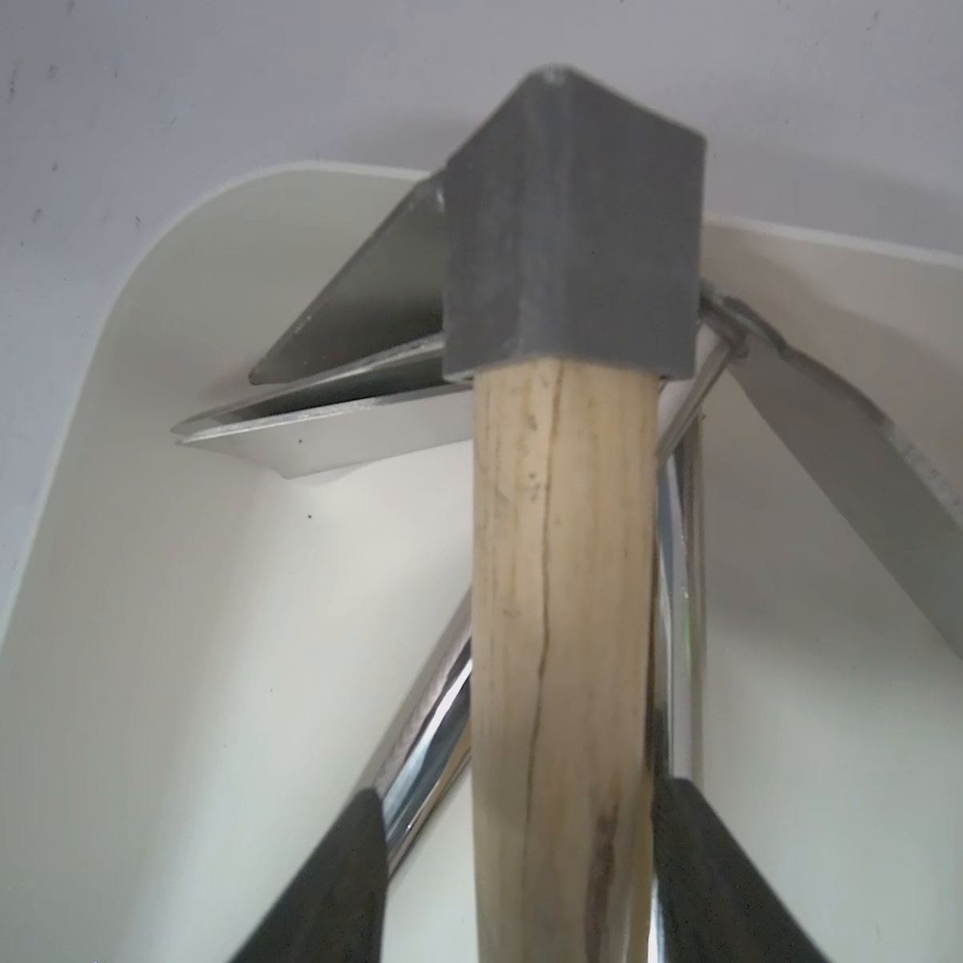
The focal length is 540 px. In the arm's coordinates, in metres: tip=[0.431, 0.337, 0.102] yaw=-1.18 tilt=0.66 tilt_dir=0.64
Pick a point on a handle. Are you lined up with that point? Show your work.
Handle: at (563, 416)
Spot straight below the gripper: (519, 710)
Offset right in the picture ≈ 0.017 m
Offset up in the picture ≈ 0.056 m
Picture right, in the arm's axes = (cos(yaw), sin(yaw)) = (cos(-1.18), sin(-1.18)) = (0.381, -0.925)
Picture up, in the arm's axes = (-sin(yaw), cos(yaw)) = (0.925, 0.381)
Move = offset right * picture right + offset up * picture up = 0.017 * (0.381, -0.925) + 0.056 * (0.925, 0.381) = (0.058, 0.006) m
New position = tip + move = (0.431, 0.337) + (0.058, 0.006) = (0.489, 0.343) m
Distance to move = sqrt(0.058^2 + 0.006^2) = 0.058 m
Lined up (within 0.02 m)? 0.058 >= 0.02, so no
